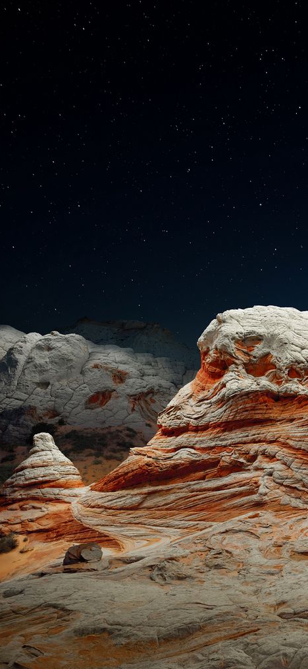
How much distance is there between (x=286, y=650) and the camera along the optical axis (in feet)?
10.5

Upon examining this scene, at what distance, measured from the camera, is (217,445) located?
34.3 ft

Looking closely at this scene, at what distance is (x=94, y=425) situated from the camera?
30.6 metres

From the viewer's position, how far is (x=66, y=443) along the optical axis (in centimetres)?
2615

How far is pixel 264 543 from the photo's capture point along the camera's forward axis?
7563mm

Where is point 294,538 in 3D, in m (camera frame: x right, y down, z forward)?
(2.93, 4.29, 7.60)

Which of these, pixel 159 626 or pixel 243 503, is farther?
pixel 243 503

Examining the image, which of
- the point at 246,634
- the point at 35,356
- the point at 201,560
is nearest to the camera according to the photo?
the point at 246,634

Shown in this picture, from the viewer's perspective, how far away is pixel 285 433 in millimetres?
9975

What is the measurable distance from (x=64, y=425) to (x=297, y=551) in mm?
25705

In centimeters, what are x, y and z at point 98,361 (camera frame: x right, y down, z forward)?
(-545, 281, 3597)

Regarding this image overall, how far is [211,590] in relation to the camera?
5.42 meters

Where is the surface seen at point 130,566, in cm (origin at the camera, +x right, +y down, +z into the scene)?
(-46, 461, 717)

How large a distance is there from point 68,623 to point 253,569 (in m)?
3.35

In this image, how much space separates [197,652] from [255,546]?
4.50 meters

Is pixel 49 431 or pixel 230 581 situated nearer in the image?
pixel 230 581

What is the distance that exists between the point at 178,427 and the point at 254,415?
2460 millimetres

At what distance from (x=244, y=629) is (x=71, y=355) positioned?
33414 millimetres

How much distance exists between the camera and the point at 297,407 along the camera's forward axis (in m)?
10.3

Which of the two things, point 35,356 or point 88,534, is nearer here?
point 88,534

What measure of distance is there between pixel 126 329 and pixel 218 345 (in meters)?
36.3

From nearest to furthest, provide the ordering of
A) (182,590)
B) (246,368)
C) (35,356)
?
(182,590)
(246,368)
(35,356)

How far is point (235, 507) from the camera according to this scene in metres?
9.27
